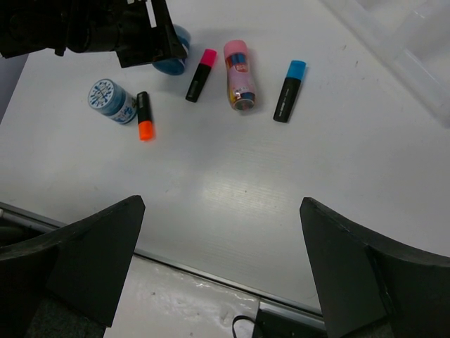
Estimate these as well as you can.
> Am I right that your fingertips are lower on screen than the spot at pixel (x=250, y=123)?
Yes.
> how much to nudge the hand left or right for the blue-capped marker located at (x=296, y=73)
10.9 cm right.
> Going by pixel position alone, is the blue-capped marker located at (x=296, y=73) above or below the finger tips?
Above.
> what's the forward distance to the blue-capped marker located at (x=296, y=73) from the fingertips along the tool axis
32.1 cm.
